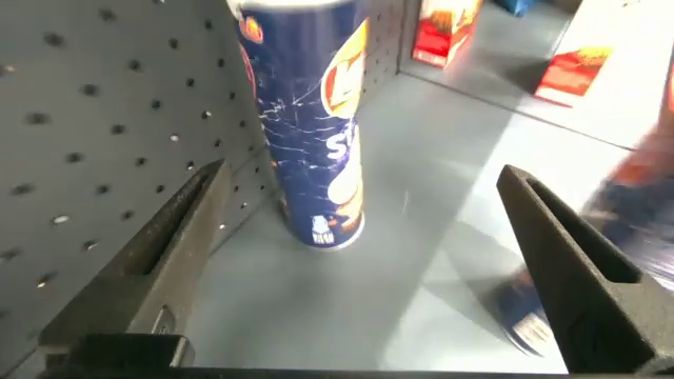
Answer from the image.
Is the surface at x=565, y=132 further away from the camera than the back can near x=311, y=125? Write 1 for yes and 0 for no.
1
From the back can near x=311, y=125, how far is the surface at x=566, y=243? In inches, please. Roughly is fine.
approx 5 in
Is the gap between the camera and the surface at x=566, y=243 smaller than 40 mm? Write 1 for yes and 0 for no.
0
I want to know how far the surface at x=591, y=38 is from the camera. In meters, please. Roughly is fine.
Approximately 0.34 m.
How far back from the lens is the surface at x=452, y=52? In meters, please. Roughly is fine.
The depth is 0.43 m.
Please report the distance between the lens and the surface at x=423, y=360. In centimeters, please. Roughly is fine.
Roughly 24 cm from the viewpoint.
